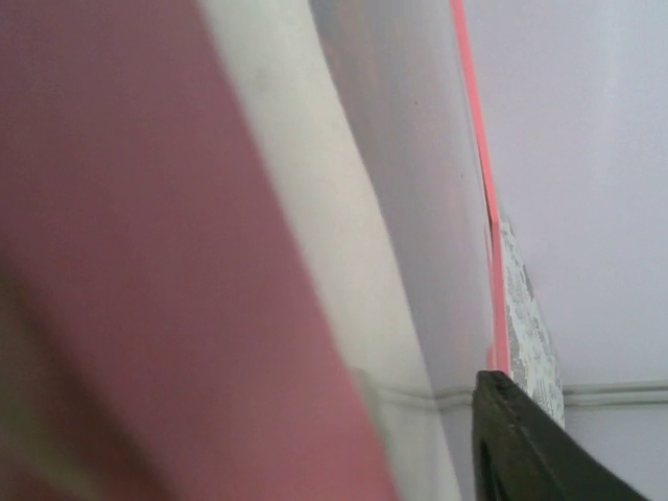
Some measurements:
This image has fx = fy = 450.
Prompt: So how far away from us is the surface at (580,324) in this picture? Roughly is fine.
Response: Approximately 67 cm

Prompt: Tell me how far into the scene the surface at (504,80) sits, measured from the camera. Roughly is fine.
Response: Approximately 53 cm

Prompt: Say how much deeper the surface at (571,285) sits than the surface at (531,471). Roughly is fine.
Response: Approximately 59 cm

Prompt: What's the camera depth reading for the surface at (568,158)? Roughly is fine.
Response: Approximately 55 cm

